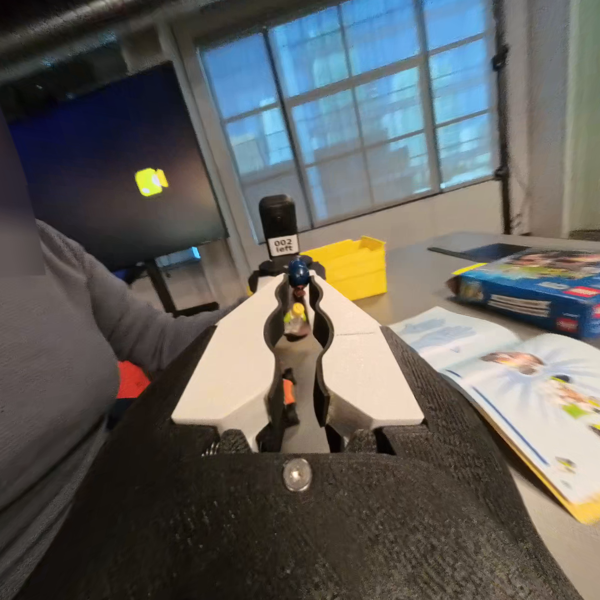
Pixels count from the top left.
(1) Could you figure out which of pixel (177,40) and the yellow plastic bin at (353,269) is farther away?
a: pixel (177,40)
b: the yellow plastic bin at (353,269)
Solution: a
(2) Out of pixel (558,34) and the dark wall screen at (107,168), which one is the farther away?
a: the dark wall screen at (107,168)
b: pixel (558,34)
Solution: b
(3) Range to the blue printed cardboard box at (526,292)?
a: 53 cm
b: 28 cm
c: 100 cm
d: 189 cm
Solution: b
(4) Depth reading at pixel (72,199)?
a: 84 cm
b: 154 cm
Solution: b
(5) Please give distance of pixel (558,34) from the yellow plastic bin at (353,269).
a: 356 cm
b: 1567 cm
c: 747 cm
Solution: a
